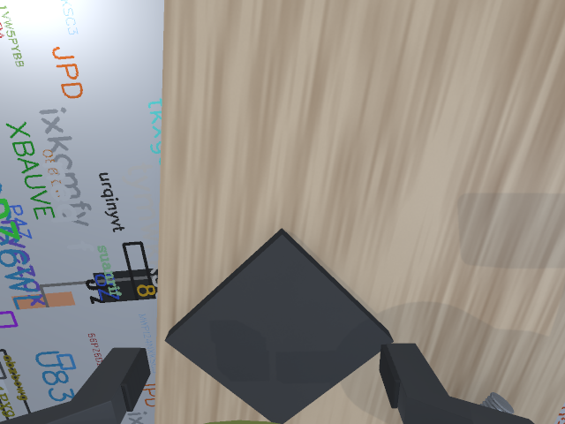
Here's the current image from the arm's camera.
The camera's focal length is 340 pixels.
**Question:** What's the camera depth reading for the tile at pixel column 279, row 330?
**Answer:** Around 160 millimetres.

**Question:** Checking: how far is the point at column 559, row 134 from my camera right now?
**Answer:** Its depth is about 141 millimetres.

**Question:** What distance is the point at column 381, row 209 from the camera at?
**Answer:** Roughly 150 millimetres.

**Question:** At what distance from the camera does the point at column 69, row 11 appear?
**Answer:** Roughly 125 millimetres.

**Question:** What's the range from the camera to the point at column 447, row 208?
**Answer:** 151 millimetres.

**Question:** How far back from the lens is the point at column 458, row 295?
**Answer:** The point at column 458, row 295 sits about 165 millimetres away.

